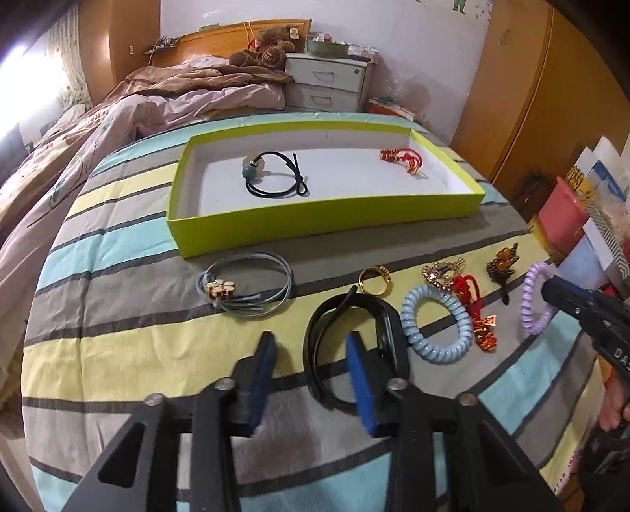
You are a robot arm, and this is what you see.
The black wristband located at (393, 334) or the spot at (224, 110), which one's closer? The black wristband located at (393, 334)
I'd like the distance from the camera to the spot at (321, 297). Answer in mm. 146 mm
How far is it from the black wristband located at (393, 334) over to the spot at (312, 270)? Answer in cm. 6.6 cm
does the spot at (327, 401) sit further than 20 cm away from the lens No
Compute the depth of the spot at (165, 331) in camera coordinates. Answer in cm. 12.0 cm
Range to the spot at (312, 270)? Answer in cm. 15.7 cm
